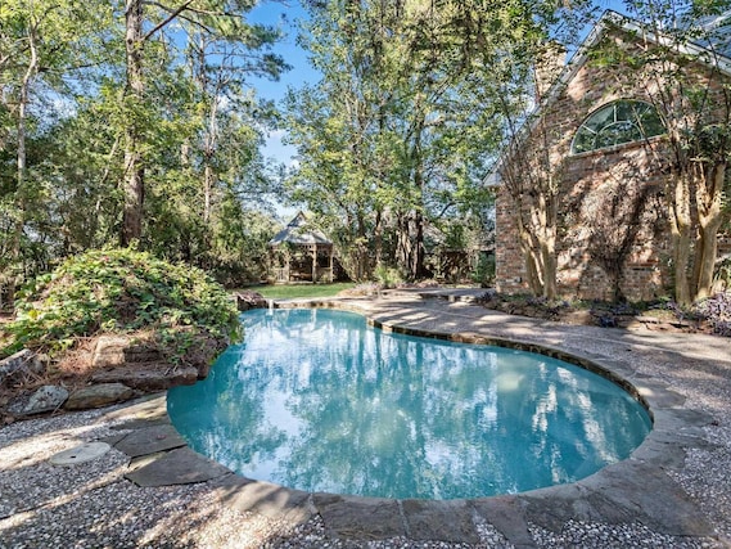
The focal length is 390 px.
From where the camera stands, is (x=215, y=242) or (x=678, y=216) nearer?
(x=678, y=216)

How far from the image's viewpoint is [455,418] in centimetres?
437

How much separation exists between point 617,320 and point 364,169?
40.8 ft

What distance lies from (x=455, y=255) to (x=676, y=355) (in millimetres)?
16590

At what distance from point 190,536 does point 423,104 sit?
1840cm

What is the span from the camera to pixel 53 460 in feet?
8.74

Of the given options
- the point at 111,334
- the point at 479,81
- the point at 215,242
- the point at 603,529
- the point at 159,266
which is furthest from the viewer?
the point at 215,242

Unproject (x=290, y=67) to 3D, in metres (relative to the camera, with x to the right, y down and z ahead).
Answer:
(-3.62, -10.11, 19.09)

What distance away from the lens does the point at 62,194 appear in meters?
9.67

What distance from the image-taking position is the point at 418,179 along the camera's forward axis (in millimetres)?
19625

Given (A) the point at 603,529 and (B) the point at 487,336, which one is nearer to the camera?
(A) the point at 603,529

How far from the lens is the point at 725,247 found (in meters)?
7.94

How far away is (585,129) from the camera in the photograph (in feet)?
33.8

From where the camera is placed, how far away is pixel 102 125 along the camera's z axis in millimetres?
11081

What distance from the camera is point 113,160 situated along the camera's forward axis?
9366 mm

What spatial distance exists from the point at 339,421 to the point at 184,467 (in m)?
2.11

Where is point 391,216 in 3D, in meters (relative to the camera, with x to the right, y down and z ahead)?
(1.50, -3.33, 22.38)

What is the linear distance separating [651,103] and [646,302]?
166 inches

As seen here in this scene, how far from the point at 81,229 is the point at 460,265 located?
17.1 m

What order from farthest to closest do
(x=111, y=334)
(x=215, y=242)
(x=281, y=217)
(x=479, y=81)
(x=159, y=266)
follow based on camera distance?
(x=281, y=217) → (x=215, y=242) → (x=479, y=81) → (x=159, y=266) → (x=111, y=334)

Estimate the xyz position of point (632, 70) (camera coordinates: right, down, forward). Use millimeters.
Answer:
(5371, -4100, 7712)

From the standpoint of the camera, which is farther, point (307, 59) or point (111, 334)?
point (307, 59)

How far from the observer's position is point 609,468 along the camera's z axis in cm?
246
